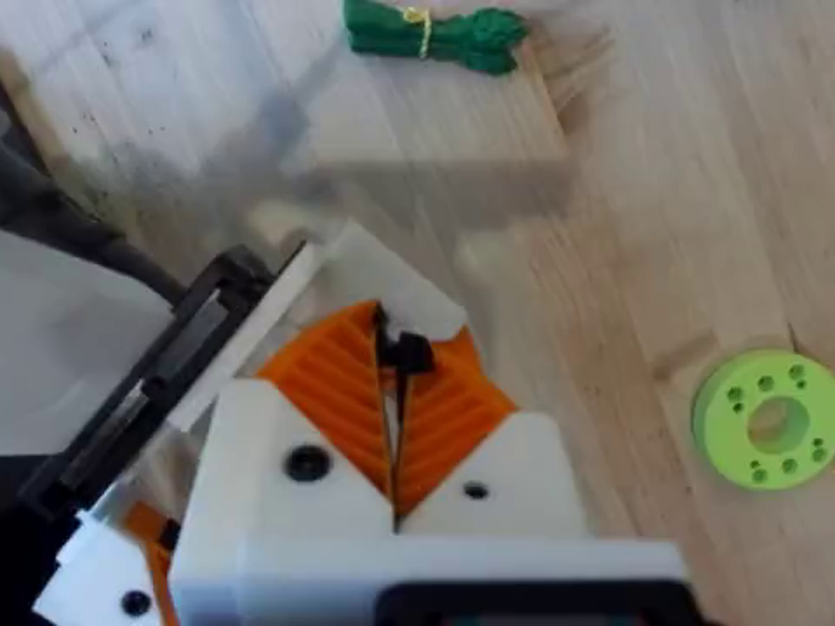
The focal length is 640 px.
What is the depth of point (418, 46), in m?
0.35
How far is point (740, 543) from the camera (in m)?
0.42
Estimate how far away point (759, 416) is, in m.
0.40
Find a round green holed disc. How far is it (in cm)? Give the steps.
Pixel: (768, 402)
Endpoints: (769, 350), (769, 489)
Size in pixels = 489 - 350 = 139 px
Actual size ≈ 8.9 cm
Distance from the camera = focal length * actual size / size in pixels = 640 * 8.9 / 139 = 41.0 cm
